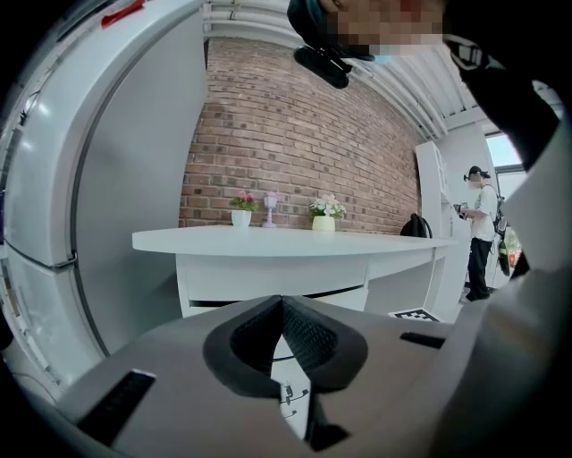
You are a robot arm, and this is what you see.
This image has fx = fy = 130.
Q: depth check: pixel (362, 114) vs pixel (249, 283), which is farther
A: pixel (362, 114)
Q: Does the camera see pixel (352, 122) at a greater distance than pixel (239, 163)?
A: Yes.
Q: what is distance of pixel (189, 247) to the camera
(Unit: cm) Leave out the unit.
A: 9.7
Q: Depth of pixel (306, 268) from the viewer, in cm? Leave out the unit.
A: 18.7
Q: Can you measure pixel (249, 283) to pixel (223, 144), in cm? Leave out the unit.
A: 77.6
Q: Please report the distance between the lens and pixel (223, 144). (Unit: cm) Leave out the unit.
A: 65.0
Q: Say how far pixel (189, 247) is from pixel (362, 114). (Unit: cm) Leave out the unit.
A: 165.2
